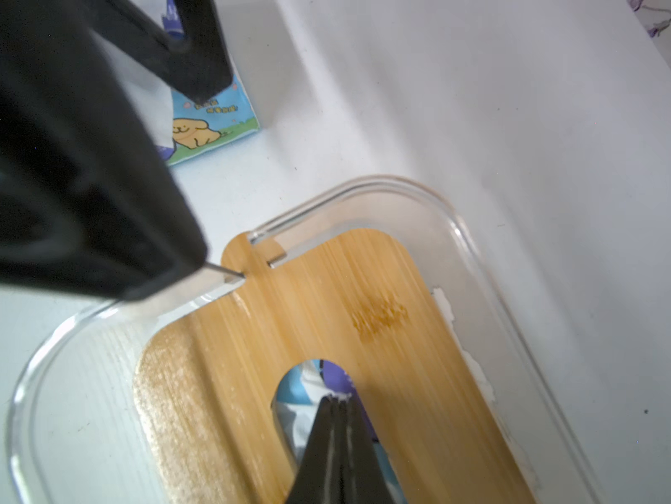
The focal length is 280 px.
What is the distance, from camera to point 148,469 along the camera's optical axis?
0.16m

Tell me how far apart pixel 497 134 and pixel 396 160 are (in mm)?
77

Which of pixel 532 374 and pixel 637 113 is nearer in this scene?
pixel 532 374

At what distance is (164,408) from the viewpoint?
0.12 meters

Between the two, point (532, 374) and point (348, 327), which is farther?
point (532, 374)

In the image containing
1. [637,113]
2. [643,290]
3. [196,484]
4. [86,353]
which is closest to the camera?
[196,484]

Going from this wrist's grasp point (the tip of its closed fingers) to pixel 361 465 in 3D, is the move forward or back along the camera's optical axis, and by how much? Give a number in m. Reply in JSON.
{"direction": "back", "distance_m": 0.029}

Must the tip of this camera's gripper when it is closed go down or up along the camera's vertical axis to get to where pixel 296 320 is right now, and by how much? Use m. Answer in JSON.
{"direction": "up", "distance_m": 0.023}

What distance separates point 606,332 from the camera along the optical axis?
0.19 metres

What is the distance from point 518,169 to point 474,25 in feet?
0.36

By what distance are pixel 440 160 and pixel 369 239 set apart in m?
0.11

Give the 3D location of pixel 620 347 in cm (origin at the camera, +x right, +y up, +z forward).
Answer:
(18.7, -5.9, 18.7)

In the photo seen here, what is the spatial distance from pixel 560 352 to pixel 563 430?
0.04 metres

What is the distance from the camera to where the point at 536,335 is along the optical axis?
0.18 m

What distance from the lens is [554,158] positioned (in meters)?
0.20

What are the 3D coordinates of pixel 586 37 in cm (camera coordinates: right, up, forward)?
(19.8, 15.8, 22.4)

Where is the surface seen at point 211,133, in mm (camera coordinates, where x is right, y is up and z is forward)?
(-74, 66, 166)

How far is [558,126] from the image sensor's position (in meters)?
0.21

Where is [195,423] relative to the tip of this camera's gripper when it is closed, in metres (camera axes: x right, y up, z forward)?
(-0.060, -0.018, 0.025)

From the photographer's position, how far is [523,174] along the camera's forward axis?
201 mm

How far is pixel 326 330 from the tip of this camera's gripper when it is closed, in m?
0.03

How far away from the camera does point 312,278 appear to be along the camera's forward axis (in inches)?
4.87

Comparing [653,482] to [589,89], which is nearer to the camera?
[653,482]

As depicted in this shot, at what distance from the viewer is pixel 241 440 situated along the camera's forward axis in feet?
0.39

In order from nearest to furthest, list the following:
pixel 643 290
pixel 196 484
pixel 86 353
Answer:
pixel 196 484
pixel 86 353
pixel 643 290

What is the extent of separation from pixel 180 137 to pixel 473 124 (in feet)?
0.64

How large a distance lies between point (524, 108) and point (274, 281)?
0.22 m
